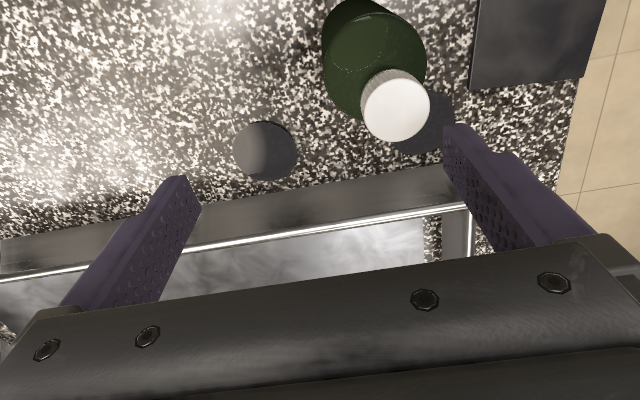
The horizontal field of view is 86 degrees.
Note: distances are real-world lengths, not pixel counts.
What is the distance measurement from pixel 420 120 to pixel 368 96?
0.028 metres

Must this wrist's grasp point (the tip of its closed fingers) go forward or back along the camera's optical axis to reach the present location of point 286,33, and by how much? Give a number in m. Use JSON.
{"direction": "forward", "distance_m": 0.195}

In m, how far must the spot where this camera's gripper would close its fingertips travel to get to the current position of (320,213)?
0.236

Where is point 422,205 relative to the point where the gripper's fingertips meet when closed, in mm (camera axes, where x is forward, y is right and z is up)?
(211, 110, -19)

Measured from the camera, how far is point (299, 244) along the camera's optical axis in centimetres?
50.2

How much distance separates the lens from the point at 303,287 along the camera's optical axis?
6.6 centimetres

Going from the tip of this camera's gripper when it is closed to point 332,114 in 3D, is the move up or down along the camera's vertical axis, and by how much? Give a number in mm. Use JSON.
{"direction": "up", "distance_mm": 85}

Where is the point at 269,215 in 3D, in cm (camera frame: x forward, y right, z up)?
(40.4, -5.9, -1.8)

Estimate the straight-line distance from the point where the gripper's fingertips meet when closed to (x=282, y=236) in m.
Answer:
0.234

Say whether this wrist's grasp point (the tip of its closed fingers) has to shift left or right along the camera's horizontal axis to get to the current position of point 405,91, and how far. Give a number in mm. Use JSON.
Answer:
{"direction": "right", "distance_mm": 43}

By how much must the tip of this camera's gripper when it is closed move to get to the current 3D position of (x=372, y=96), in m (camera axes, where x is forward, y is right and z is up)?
(0.010, 0.027, 0.036)

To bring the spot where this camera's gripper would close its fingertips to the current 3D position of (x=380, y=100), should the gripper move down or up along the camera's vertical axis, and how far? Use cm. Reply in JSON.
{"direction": "up", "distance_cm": 3.4}

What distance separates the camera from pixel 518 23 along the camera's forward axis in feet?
1.101

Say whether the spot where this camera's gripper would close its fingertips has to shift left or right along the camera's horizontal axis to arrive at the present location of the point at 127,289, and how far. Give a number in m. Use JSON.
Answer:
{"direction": "left", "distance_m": 0.055}

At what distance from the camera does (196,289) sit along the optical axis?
0.554 metres

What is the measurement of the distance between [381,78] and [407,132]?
0.029 metres

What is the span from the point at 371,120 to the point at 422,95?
26 mm

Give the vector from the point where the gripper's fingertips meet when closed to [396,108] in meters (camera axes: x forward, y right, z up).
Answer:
(0.013, 0.039, 0.031)

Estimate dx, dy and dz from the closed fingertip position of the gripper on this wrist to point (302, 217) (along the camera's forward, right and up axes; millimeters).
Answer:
(235, -17, -33)

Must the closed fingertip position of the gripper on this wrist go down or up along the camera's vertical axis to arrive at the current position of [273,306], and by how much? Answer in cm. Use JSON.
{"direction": "down", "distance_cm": 3.3}
